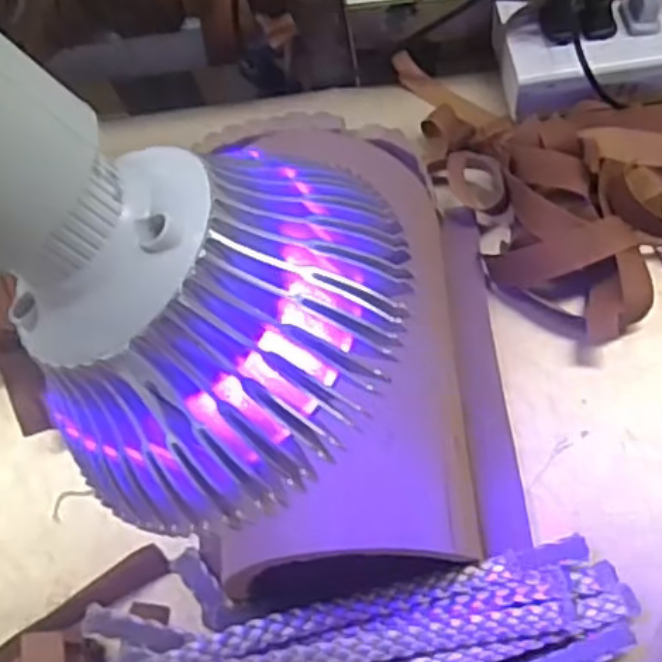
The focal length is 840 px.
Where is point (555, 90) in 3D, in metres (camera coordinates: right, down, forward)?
(0.132, -0.141, 0.474)

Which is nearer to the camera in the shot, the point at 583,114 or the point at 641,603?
the point at 641,603

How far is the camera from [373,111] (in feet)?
1.678

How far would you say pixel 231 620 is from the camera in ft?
1.265

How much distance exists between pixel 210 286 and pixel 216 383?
1.9cm

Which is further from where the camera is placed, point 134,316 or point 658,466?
point 658,466

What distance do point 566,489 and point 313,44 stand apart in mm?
295

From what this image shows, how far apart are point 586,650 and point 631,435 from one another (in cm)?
10.9

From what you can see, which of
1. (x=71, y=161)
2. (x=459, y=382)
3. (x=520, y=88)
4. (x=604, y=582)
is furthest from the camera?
(x=520, y=88)

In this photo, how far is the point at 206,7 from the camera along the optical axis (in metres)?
0.516

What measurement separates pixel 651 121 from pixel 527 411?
0.181 meters

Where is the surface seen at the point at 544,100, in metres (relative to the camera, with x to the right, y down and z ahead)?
(0.126, -0.136, 0.479)

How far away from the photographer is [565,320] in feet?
1.476

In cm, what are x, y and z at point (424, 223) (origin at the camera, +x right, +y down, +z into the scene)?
(5.0, -5.7, 43.6)

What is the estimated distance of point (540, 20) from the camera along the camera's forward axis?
1.576 feet

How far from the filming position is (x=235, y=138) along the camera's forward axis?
1.282ft

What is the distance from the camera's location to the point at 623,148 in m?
0.447

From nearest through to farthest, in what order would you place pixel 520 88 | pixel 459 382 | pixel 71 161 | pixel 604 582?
pixel 71 161 < pixel 604 582 < pixel 459 382 < pixel 520 88

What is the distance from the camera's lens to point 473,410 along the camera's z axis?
427 millimetres

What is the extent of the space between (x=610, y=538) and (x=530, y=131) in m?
0.222

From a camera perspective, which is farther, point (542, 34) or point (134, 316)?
point (542, 34)

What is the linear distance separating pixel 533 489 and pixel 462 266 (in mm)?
124

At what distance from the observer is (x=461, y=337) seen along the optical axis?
43.9cm
